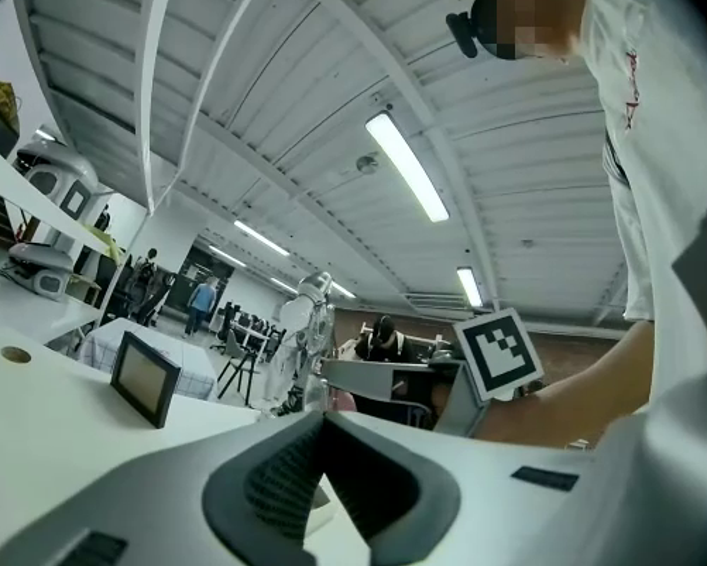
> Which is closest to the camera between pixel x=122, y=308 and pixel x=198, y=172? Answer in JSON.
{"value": "pixel x=122, y=308"}
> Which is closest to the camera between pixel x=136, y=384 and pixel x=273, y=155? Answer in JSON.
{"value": "pixel x=136, y=384"}
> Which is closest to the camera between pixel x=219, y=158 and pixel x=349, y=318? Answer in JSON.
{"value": "pixel x=219, y=158"}
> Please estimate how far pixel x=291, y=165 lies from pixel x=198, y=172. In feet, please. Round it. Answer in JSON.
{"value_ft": 6}
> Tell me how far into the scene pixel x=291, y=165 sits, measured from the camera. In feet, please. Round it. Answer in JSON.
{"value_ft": 8}
